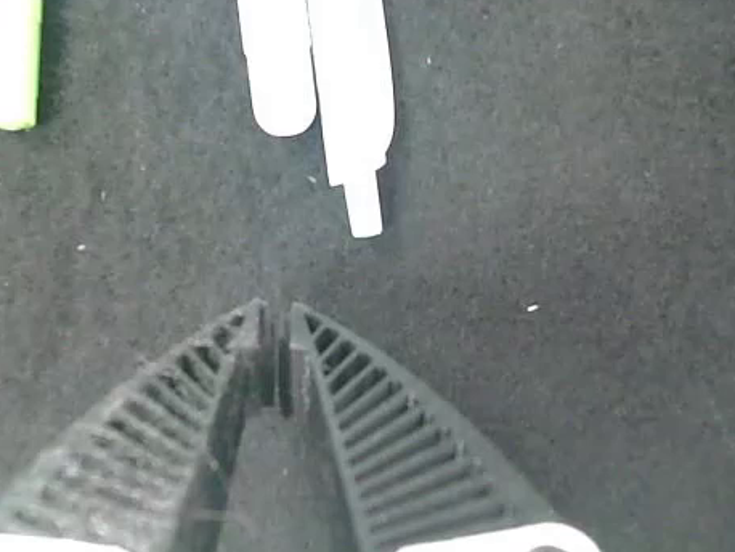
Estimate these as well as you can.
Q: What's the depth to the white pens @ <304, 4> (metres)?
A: 0.139 m, roughly.
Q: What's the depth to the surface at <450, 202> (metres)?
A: 0.142 m, roughly.
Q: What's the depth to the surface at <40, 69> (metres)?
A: 0.139 m, roughly.
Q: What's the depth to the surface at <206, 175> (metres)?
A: 0.141 m, roughly.
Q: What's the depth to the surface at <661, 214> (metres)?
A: 0.144 m, roughly.
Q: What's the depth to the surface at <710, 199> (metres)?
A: 0.144 m, roughly.
